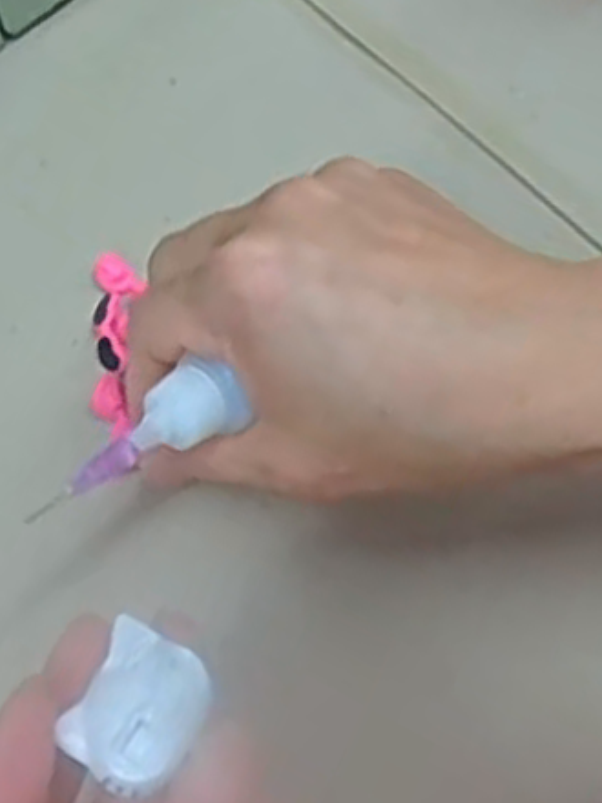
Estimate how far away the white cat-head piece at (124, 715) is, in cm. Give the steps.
Endpoints: (185, 646), (105, 789)
True span ~ 2.8 cm
Apparent span = sqrt((185 - 105)**2 + (789 - 646)**2) = 164 px
Focal length ~ 1270 px
Distance = focal length * true span / apparent span = 1270 * 2.8 / 164 = 21.7 cm
